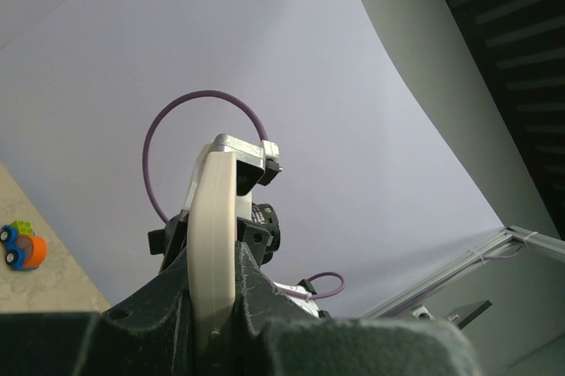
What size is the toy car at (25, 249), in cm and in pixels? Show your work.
True span ≈ 10.2 cm
Edge pixels: (16, 220), (31, 269)
Span in pixels = √((31 - 16)² + (269 - 220)²) = 51 px
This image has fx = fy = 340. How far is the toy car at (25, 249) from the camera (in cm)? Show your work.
Depth = focal length × true span / span in pixels = 340 × 10.2 / 51 = 68.0 cm
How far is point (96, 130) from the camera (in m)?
0.80
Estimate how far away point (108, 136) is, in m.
0.80
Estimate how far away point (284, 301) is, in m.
0.08
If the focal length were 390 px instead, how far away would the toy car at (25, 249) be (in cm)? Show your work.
Depth = focal length × true span / span in pixels = 390 × 10.2 / 51 = 78.0 cm
